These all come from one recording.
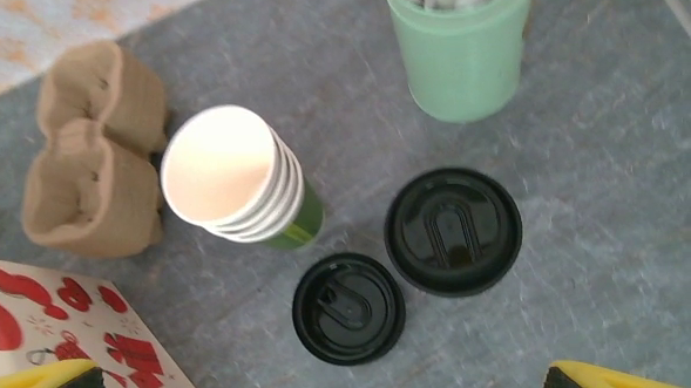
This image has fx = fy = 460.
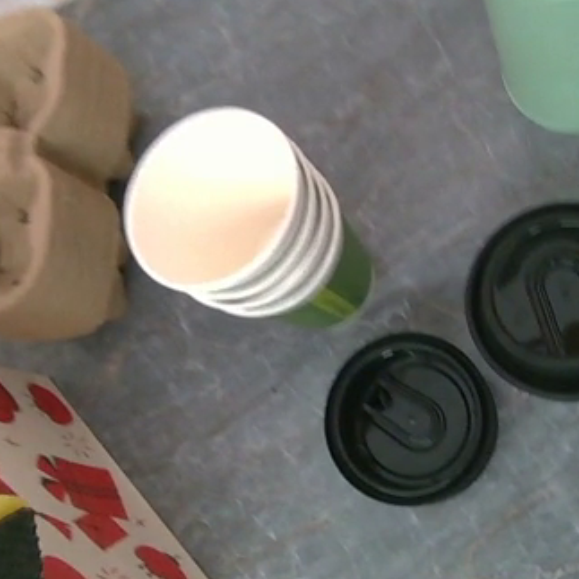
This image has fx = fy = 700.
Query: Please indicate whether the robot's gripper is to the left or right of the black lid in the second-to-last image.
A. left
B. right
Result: A.
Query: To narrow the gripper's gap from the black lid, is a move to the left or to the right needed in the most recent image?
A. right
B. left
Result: A.
